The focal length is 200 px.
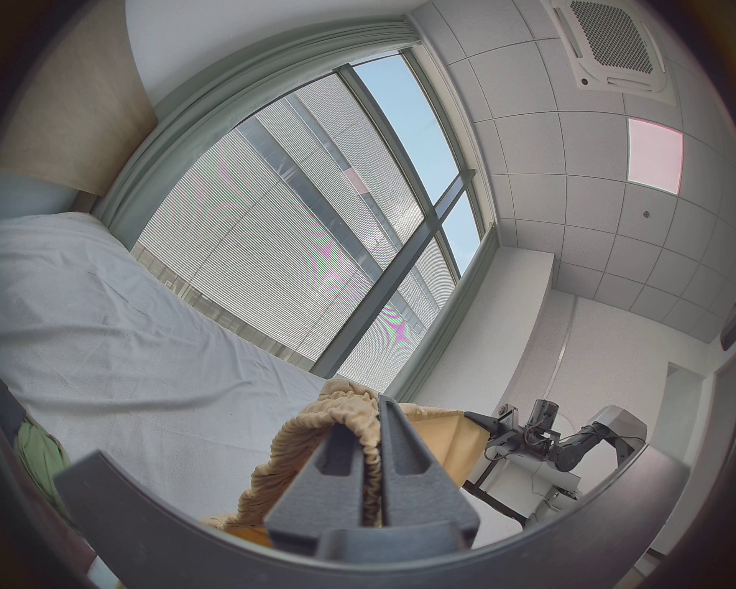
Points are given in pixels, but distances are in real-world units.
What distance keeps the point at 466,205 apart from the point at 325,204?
1813mm

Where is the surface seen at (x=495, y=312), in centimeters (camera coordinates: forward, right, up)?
(203.7, 147.7, -19.5)

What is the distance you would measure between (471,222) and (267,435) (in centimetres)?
273.1

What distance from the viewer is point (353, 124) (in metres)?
1.108

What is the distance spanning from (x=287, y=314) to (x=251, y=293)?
0.259m

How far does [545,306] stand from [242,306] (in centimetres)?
329.5

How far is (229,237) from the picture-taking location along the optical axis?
86.5 centimetres

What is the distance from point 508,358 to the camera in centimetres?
166.8

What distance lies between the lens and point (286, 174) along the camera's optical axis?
3.159 ft

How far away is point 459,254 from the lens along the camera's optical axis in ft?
7.127

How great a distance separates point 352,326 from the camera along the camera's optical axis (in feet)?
4.800

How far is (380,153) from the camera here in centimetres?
130.0

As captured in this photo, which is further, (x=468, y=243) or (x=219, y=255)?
(x=468, y=243)

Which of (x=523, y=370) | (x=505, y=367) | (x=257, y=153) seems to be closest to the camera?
(x=257, y=153)

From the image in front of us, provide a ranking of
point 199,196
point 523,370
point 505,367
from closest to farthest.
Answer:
point 199,196 < point 505,367 < point 523,370

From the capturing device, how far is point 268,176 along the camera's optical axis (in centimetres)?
90.5

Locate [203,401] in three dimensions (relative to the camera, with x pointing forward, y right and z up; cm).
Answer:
(35.1, -39.0, -25.2)

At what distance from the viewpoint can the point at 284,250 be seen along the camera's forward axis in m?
1.076

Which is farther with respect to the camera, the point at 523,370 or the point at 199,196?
the point at 523,370

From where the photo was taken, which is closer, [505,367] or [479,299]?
[505,367]

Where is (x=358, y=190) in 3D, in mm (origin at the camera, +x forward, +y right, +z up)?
(1274, -60, 723)

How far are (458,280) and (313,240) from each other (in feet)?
5.741

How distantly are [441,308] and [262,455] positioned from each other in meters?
1.971
